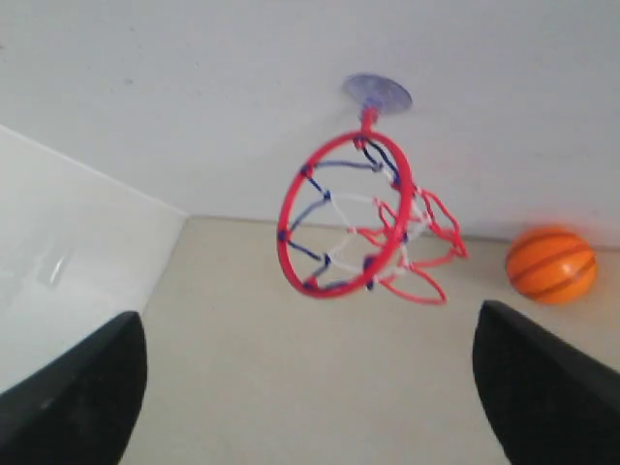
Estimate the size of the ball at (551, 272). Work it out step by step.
Physical size ≈ 5.7 cm
Edge pixels: (551, 227), (551, 303)
Size in the image = 303 - 227 = 76 px
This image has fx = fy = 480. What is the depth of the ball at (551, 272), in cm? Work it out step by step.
Distance from the camera = focal length * physical size / size in the image = 480 * 5.7 / 76 = 36.0 cm
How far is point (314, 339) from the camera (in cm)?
56.2
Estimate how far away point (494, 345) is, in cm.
10.6
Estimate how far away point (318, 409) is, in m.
0.511
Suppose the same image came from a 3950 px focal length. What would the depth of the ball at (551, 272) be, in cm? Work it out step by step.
Distance from the camera = focal length * physical size / size in the image = 3950 * 5.7 / 76 = 296.2 cm
